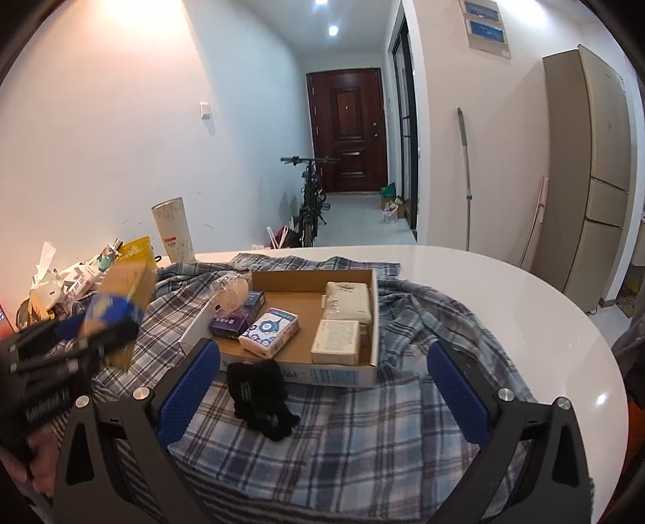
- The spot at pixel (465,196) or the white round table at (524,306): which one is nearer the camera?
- the white round table at (524,306)
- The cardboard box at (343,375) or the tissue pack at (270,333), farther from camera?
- the tissue pack
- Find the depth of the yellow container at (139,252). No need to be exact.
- 47 centimeters
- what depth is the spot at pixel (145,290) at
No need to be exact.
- 16 centimeters
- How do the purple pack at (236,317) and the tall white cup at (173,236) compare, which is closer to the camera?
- the purple pack
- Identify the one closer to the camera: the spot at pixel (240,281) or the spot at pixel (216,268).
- the spot at pixel (240,281)
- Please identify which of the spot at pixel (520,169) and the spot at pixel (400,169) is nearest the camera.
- the spot at pixel (520,169)
